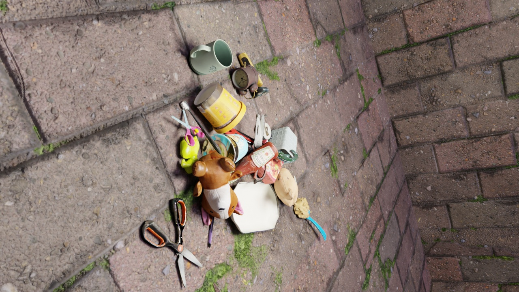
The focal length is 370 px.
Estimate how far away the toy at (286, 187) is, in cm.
130.7
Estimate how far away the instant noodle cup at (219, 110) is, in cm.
109.0
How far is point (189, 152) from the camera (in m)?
1.004
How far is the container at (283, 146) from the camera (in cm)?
138.3
